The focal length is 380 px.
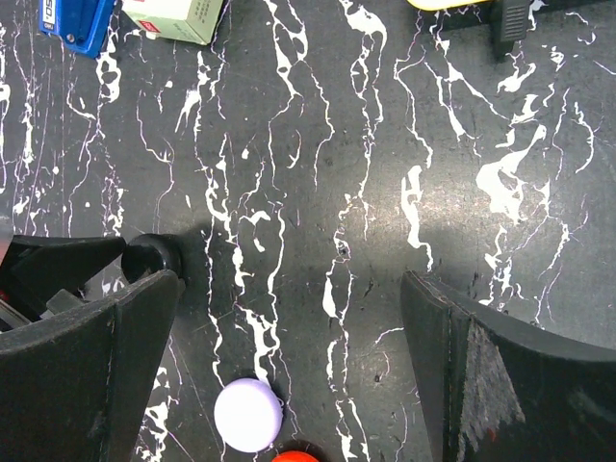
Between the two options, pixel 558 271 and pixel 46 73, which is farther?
pixel 46 73

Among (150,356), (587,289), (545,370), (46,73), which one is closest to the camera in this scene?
(545,370)

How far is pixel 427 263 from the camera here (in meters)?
0.241

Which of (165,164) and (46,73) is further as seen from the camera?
(46,73)

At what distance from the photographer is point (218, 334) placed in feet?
0.940

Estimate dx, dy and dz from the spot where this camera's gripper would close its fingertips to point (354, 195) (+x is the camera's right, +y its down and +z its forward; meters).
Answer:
(0.039, -0.043, 0.106)

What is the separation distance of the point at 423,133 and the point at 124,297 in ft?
0.663

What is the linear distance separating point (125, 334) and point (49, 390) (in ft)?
0.102

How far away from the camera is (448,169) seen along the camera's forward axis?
9.33 inches

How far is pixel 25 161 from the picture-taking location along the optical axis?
0.348 metres

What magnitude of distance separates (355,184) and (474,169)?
0.243ft

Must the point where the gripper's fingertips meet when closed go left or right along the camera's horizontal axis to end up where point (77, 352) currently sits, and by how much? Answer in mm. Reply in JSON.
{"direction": "left", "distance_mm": 42}

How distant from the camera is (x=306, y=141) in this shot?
26.5cm

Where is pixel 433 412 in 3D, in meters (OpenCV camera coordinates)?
(0.037, 0.053, 0.112)

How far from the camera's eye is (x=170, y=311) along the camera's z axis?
0.139 meters

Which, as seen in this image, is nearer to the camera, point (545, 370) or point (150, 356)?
point (545, 370)

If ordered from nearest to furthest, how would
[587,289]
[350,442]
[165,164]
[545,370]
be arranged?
[545,370] → [587,289] → [350,442] → [165,164]

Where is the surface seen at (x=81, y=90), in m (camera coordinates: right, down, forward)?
(-0.199, -0.126, 0.328)

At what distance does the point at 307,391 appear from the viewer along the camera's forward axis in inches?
10.44

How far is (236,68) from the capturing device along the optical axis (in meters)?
0.282

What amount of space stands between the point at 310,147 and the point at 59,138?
237mm

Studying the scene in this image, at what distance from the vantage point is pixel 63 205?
334 mm

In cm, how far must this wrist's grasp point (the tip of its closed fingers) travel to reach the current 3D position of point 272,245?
12.5

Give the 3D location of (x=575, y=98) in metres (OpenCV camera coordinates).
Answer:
(0.154, -0.079, 0.216)

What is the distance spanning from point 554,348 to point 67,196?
37.3cm

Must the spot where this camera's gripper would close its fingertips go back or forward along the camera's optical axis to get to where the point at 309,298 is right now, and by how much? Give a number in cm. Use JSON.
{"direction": "forward", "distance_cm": 11.5}

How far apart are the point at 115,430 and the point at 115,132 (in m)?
0.282
